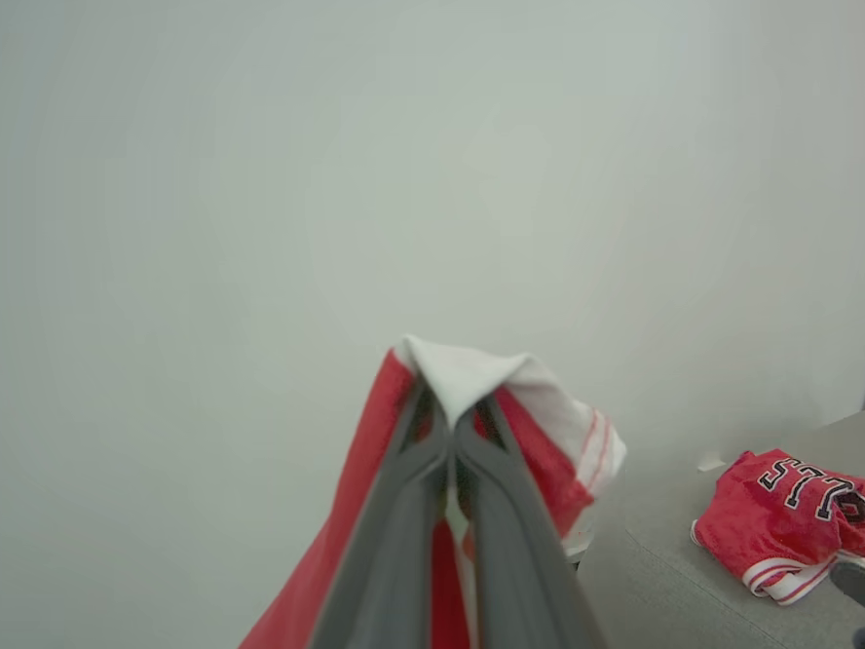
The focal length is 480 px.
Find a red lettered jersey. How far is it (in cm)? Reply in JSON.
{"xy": [795, 515], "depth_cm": 46.7}
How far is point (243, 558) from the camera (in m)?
0.608
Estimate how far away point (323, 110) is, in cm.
52.8
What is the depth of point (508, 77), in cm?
62.2
